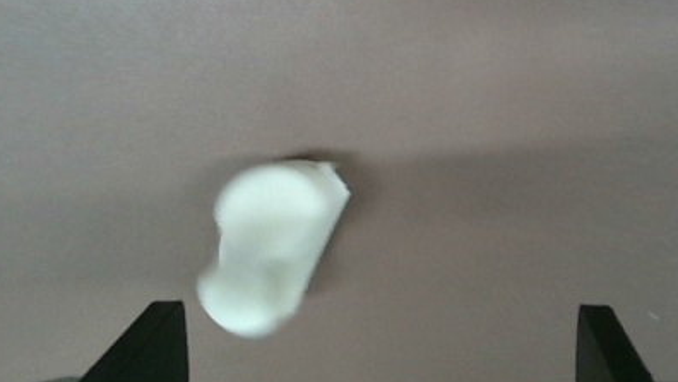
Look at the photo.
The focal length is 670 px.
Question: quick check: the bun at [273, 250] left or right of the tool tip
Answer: Left, no doubt.

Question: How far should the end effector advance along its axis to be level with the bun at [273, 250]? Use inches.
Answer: Roughly 3.7 inches.

